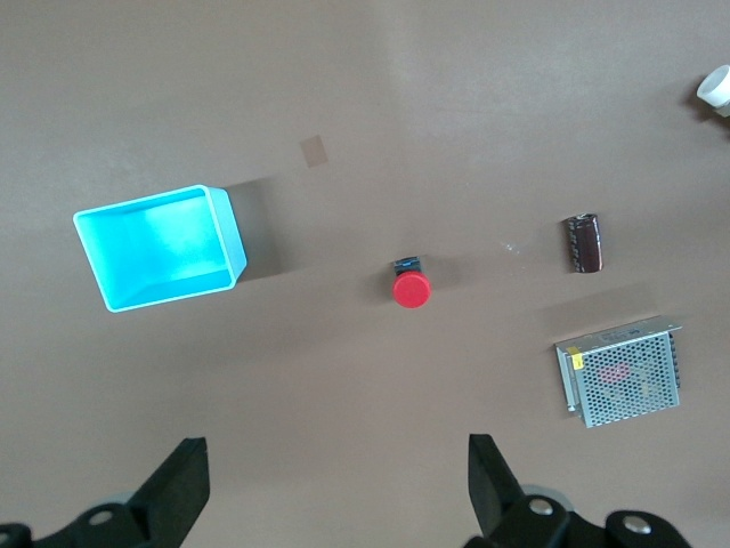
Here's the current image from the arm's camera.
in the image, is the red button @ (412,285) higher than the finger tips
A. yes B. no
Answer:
A.
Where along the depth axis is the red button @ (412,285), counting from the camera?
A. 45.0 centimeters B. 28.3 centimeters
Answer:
A.
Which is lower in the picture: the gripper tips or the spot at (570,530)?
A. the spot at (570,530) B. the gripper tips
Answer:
A.
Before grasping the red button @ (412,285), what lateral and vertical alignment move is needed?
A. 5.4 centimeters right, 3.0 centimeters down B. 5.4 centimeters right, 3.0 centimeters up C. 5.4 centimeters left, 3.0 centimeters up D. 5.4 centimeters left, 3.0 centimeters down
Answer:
B.
